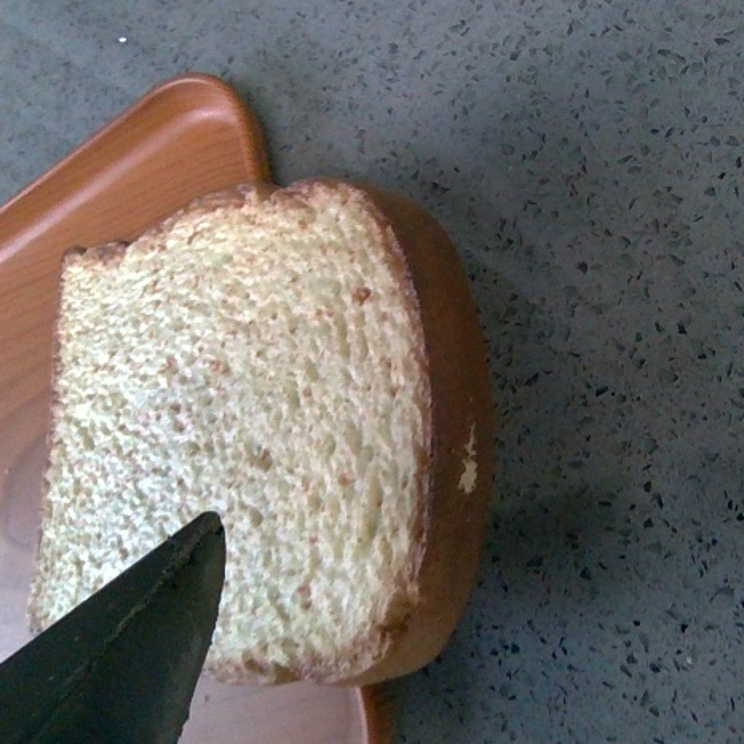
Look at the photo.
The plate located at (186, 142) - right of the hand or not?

No.

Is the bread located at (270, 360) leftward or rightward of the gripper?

The answer is left.

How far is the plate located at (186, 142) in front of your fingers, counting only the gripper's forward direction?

Around 14.0 cm to go.

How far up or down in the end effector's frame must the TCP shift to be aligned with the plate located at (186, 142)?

Shift 3.7 cm up.

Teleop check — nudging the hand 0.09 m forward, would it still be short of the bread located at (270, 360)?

No.

